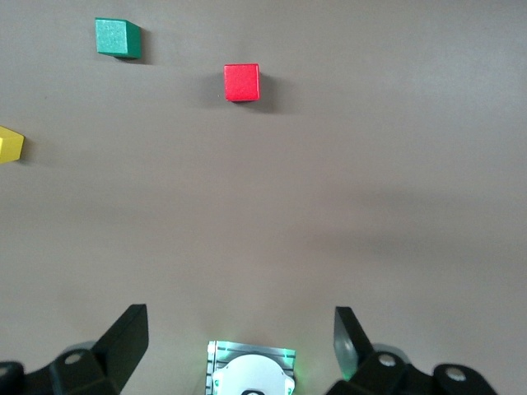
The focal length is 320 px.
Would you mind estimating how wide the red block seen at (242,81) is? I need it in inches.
2.0 inches
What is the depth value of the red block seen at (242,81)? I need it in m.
0.457 meters
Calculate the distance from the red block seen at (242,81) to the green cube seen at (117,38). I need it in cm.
21.0 centimeters
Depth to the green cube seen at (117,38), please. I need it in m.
0.483 meters
